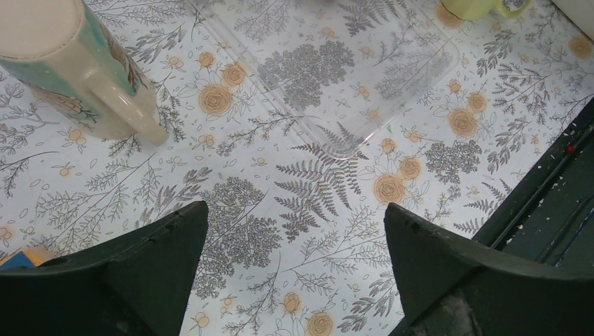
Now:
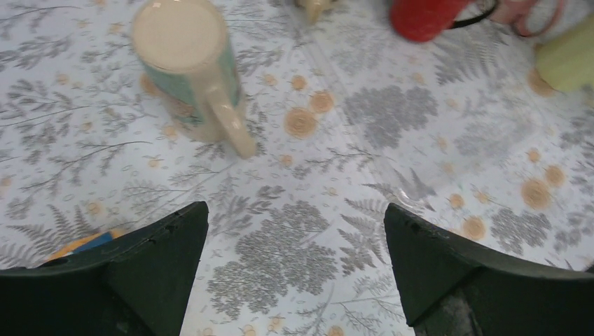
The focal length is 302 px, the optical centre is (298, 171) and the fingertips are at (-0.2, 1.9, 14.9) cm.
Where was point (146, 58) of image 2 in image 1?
out of view
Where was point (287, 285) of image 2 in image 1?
[232, 264]
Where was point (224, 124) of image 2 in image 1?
[121, 113]
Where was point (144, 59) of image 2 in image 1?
out of view
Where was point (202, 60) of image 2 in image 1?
[59, 42]
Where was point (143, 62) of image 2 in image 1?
out of view
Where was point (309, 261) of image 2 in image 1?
[251, 235]
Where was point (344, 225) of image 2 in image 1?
[280, 192]
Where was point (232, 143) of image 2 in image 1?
[141, 132]
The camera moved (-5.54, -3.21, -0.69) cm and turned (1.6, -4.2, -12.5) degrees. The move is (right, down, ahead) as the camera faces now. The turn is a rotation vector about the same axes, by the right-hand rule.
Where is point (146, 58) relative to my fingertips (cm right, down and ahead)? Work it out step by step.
Same point in image 1: out of view, so can't triangulate
Depth ≈ 22.7 cm
Right of the camera = (x - centre x) · depth / focal length = (146 - 298) · 22.7 / 302 = -11.4 cm
Down from the camera = (y - centre y) · depth / focal length = (58 - 171) · 22.7 / 302 = -8.5 cm
Offset = (right, down, depth) - fingertips = (-11.4, -8.5, 22.7) - (-0.2, 1.9, 14.9) = (-11.2, -10.4, 7.8) cm
Between the fingers? no
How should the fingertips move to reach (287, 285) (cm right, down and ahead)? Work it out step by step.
Same point in image 1: (232, 264)
Lens distortion: small
Corrected for the turn = (232, 264) rotated by (-1.6, 4.2, 12.5) degrees = (235, 258)
Parallax in x = 235 - 287 = -52 px
Pixels from centre = 235 - 298 = -63 px
Depth = (focal length · move right - pixels from centre · move ahead) / parallax = (302 · (-5.54) - (-63) · (-0.69)) / (-52) = (-1673.08 - 43.47) / (-52) = -1716.55 / (-52) = 33.0 cm
Right of the camera = (x - centre x) · depth / focal length = (287 - 298) · 33.0 / 302 = -1.2 cm
Down from the camera = (y - centre y) · depth / focal length = (285 - 171) · 33.0 / 302 = 12.5 cm
Offset = (right, down, depth) - fingertips = (-1.2, 12.5, 33.0) - (-0.2, 1.9, 14.9) = (-1.0, 10.6, 18.1) cm
Between the fingers? no
